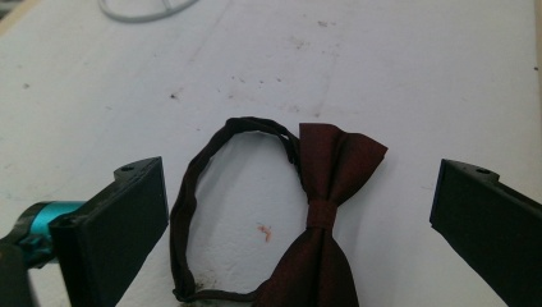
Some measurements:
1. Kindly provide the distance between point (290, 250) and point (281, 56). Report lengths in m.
0.159
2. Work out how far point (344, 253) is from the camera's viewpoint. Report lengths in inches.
5.8
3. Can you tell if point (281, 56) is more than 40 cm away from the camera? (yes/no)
No.
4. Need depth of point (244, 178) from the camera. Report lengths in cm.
18.4
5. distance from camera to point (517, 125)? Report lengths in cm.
17.9
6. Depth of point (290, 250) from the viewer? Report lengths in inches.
5.7
